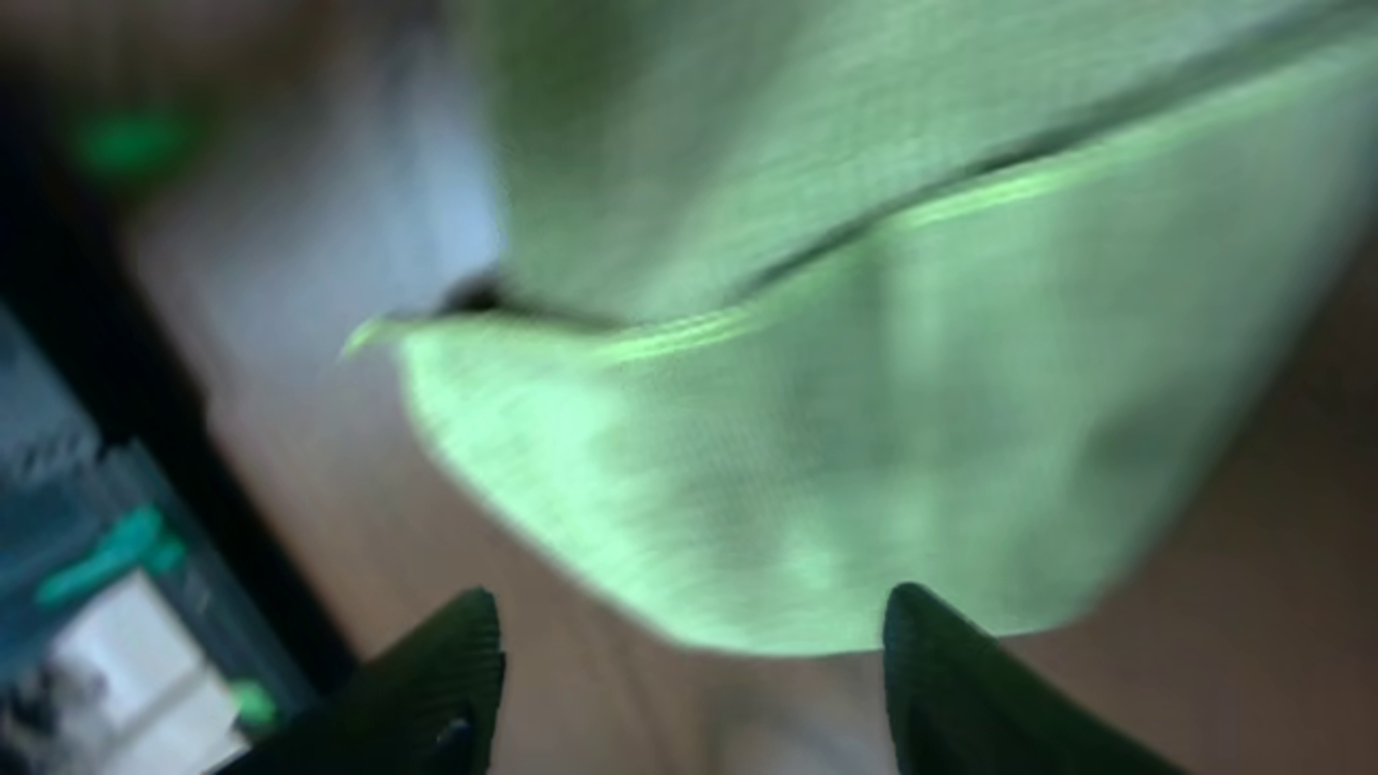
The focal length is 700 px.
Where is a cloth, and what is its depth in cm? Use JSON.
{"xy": [931, 237], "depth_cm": 13.1}
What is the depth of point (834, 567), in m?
0.169
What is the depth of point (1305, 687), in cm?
14.9
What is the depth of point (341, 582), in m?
0.257
